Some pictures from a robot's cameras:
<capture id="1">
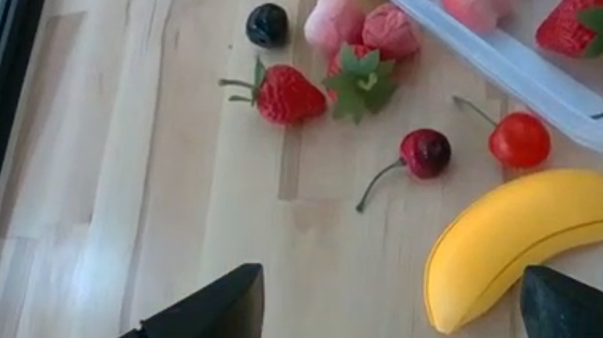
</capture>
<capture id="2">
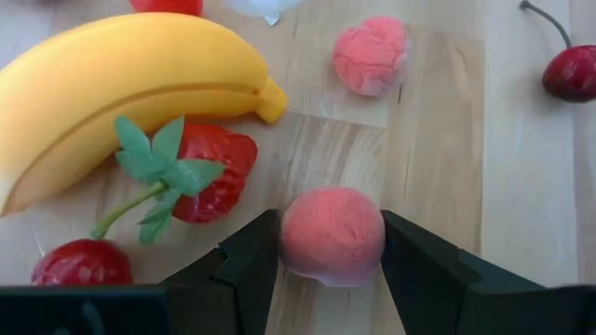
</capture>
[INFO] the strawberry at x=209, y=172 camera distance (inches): 3.1
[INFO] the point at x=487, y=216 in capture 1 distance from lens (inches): 7.8
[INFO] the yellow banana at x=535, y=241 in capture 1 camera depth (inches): 7.4
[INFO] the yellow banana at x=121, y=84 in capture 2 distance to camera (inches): 3.2
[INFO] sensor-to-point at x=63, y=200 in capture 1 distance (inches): 13.8
